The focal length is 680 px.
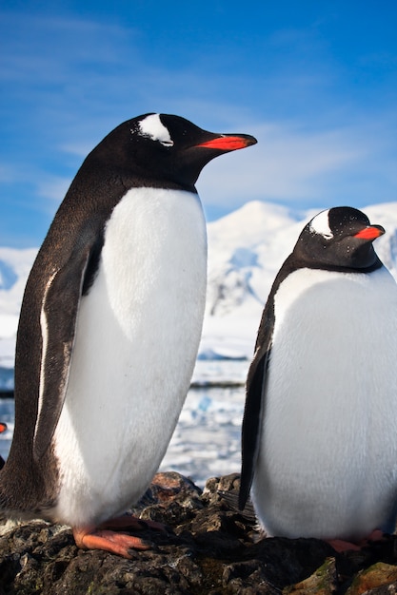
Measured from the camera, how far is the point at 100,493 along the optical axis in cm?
208

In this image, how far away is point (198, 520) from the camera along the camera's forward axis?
8.43 feet

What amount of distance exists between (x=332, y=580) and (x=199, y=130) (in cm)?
142

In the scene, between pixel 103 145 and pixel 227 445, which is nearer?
pixel 103 145

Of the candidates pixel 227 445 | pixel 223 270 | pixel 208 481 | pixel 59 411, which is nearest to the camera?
pixel 59 411

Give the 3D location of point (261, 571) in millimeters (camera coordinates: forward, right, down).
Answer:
(1940, 178, 778)

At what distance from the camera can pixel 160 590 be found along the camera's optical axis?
1.81 m

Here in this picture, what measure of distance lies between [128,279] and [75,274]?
159 mm

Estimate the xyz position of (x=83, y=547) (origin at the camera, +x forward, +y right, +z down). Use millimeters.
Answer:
(2074, -349, 757)

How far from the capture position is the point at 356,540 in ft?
7.98

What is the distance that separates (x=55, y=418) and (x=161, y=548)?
518 mm

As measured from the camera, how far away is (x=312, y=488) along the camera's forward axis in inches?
93.0

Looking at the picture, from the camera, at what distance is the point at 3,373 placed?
15695 millimetres

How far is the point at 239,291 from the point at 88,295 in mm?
62484

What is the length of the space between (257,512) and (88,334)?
102 cm

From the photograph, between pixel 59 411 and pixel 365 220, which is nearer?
pixel 59 411

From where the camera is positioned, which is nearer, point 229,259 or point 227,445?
point 227,445

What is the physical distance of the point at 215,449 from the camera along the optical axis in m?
8.71

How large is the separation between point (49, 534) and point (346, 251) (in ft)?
4.53

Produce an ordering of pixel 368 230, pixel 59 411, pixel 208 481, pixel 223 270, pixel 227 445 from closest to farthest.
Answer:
pixel 59 411 → pixel 368 230 → pixel 208 481 → pixel 227 445 → pixel 223 270

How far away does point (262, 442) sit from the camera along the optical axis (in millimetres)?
2451

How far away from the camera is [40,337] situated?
6.79 ft

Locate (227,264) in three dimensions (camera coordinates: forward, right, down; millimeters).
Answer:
(62812, 2620, -3013)
